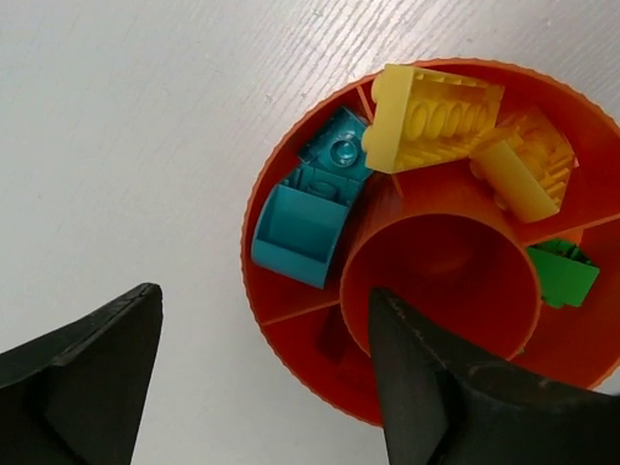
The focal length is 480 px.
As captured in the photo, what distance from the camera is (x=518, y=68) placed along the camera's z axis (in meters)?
0.155

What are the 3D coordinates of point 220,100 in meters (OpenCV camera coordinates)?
(-0.051, -0.075, 0.273)

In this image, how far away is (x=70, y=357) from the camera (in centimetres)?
8.6

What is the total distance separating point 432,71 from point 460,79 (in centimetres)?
1.6

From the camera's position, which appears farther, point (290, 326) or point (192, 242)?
point (192, 242)

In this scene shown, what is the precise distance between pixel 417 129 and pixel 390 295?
5.3cm

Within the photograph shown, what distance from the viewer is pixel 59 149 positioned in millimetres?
302

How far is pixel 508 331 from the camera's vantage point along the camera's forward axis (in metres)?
0.167

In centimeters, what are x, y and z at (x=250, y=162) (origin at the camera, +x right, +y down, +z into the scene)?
(-3.5, -4.0, 28.1)

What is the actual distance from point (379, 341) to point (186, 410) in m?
0.263

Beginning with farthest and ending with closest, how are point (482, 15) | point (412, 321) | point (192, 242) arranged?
point (192, 242), point (482, 15), point (412, 321)

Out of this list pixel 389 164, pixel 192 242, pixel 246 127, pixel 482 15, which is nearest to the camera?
pixel 389 164

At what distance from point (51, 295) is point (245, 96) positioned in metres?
0.208

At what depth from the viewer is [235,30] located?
0.260 m

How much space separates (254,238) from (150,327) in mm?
57

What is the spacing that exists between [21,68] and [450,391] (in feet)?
1.049

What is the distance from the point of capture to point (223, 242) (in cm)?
30.0

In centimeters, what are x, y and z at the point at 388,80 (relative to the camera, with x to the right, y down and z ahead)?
(2.3, -4.5, 14.6)

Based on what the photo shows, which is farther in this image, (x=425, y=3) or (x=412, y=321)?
(x=425, y=3)

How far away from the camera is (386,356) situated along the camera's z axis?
0.399 feet

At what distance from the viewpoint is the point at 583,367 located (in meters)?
0.187

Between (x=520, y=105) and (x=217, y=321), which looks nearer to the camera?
(x=520, y=105)

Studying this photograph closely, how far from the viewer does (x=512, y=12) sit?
235 millimetres
